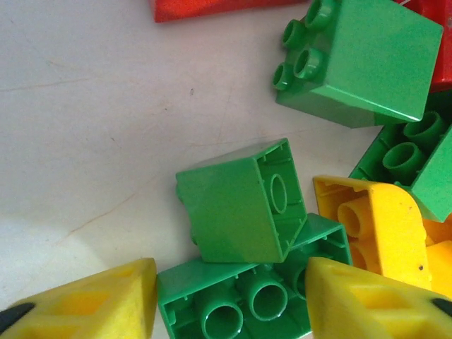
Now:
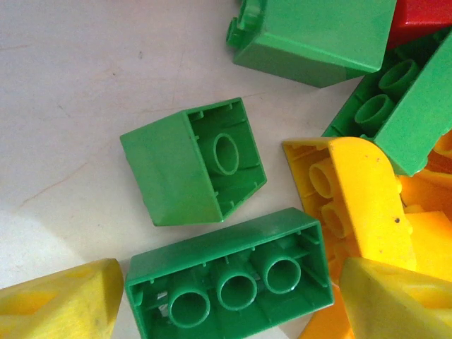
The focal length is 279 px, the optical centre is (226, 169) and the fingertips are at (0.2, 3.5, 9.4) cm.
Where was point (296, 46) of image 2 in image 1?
[352, 99]
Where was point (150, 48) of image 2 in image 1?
[200, 85]
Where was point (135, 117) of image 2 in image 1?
[183, 151]
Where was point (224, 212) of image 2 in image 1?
[282, 252]
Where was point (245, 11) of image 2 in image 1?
[307, 63]
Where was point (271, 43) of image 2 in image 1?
[329, 94]
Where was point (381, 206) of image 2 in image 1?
[408, 252]
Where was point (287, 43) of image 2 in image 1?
[346, 95]
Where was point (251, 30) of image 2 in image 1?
[307, 79]
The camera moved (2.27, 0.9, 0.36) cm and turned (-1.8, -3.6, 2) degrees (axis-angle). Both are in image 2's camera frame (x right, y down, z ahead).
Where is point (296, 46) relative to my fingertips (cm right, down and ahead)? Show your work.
Match in image 1: (352, 99)
Lens distortion: small
Without the rotation = (352, 99) rotated by (1.8, 3.6, -2) degrees = (372, 82)
Disparity in x = 372 − 296 = 76 px
Pixels from centre = 372 − 226 = 146 px
Depth = (focal length × move right − pixels from centre × move ahead) / disparity = (279 × 2.27 − 146 × 0.36) / 76 = (633.33 − 52.56) / 76 = 580.77 / 76 = 7.6 cm
Right of the camera = (x − centre x) × depth / focal length = (296 − 226) × 7.6 / 279 = 1.9 cm
Down from the camera = (y − centre y) × depth / focal length = (46 − 169) × 7.6 / 279 = -3.4 cm
From the fingertips = (right, down, depth) − fingertips = (1.9, -3.4, 7.6) − (0.2, 3.5, 9.4) = (1.7, -6.9, -1.8) cm
If I closed now, would that point be between the fingertips? no
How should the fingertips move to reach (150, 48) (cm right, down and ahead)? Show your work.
Match in image 1: (200, 85)
Lens distortion: small
Without the rotation = (200, 85) rotated by (1.8, 3.6, -2) degrees = (214, 76)
Disparity in x = 214 − 150 = 64 px
Pixels from centre = 214 − 226 = -12 px
Depth = (focal length × move right − pixels from centre × move ahead) / disparity = (279 × 2.27 − (-12) × 0.36) / 64 = (633.33 − (-4.32)) / 64 = 637.65 / 64 = 10.0 cm
Right of the camera = (x − centre x) × depth / focal length = (150 − 226) × 10.0 / 279 = -2.7 cm
Down from the camera = (y − centre y) × depth / focal length = (48 − 169) × 10.0 / 279 = -4.3 cm
From the fingertips = (right, down, depth) − fingertips = (-2.7, -4.3, 10.0) − (0.2, 3.5, 9.4) = (-2.9, -7.8, 0.6) cm
If I closed now, would that point be between the fingertips? no
